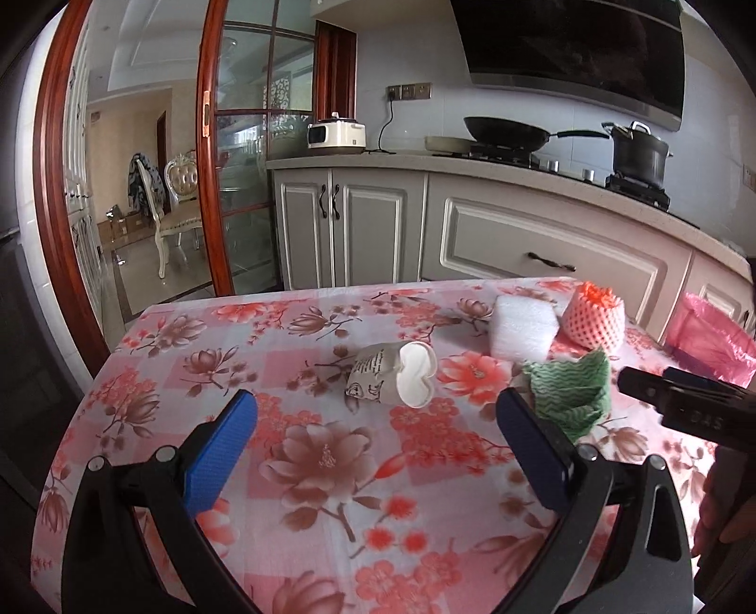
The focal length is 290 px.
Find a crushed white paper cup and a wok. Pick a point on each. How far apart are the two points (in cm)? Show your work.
Crushed white paper cup: at (392, 374), depth ≈ 20.8 cm
Wok: at (492, 131), depth ≈ 74.0 cm
Difference in the image plane ≈ 70.7 cm
Depth difference = 74.0 - 20.8 = 53.2 cm
Distance = √(difference in the image plane² + depth difference²) = √(70.7² + 53.2²) = 88.5 cm
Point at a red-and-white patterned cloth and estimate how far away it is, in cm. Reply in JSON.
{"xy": [421, 515], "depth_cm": 15.4}
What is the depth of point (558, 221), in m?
0.574
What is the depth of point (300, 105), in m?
1.288
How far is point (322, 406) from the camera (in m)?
0.237
